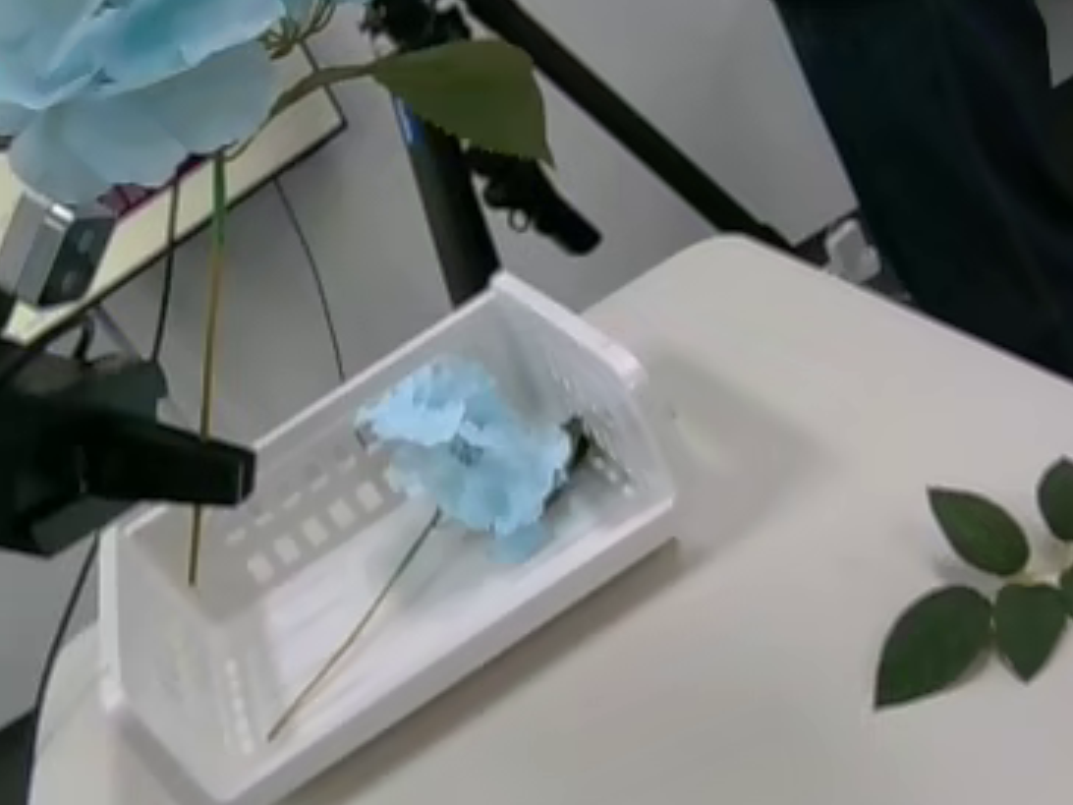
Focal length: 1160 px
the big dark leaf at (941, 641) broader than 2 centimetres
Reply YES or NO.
YES
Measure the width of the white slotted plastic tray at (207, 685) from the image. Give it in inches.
14.1 inches
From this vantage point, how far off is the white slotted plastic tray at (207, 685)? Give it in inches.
31.2 inches
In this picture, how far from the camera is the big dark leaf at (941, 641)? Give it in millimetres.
548 millimetres
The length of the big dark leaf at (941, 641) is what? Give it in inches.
2.9 inches
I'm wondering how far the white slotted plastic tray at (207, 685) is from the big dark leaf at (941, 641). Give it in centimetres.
48.2 centimetres
